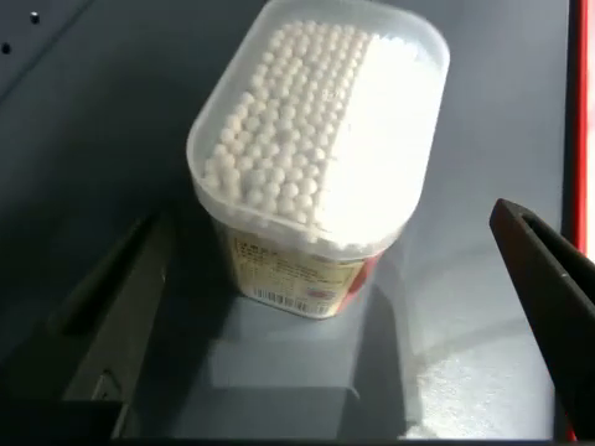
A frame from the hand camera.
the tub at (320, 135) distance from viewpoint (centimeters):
11.4
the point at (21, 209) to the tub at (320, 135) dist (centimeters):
15.6
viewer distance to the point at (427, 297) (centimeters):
18.0
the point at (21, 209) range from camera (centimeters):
19.3
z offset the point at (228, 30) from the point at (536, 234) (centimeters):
14.2
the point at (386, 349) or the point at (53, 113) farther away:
point at (53, 113)
